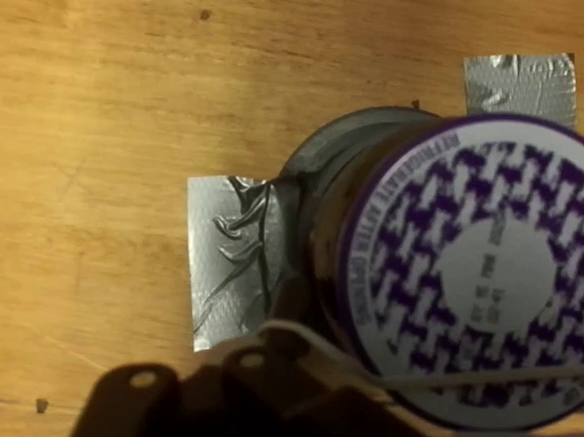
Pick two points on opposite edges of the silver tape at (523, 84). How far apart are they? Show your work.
Real size ~ 4.7 cm
Opposite edges: (466, 92), (576, 92)
Size in pixels = 576 - 466 = 110 px
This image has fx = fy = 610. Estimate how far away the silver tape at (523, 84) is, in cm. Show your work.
Distance = focal length * real size / size in pixels = 610 * 4.7 / 110 = 26.1 cm
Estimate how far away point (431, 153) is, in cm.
11.1
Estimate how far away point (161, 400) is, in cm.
10.3
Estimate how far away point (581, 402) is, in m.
0.118
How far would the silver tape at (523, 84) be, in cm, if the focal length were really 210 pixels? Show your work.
Distance = focal length * real size / size in pixels = 210 * 4.7 / 110 = 9.0 cm
